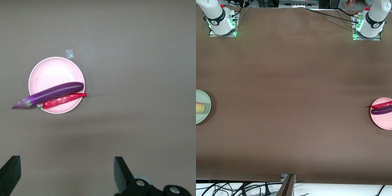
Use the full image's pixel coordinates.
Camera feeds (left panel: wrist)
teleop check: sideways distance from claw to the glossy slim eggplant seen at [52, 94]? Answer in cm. 7.7 cm left.
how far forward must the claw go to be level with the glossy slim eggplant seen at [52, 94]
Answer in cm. 37.7 cm.
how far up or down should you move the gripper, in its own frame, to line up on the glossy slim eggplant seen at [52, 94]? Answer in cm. 4.9 cm up.
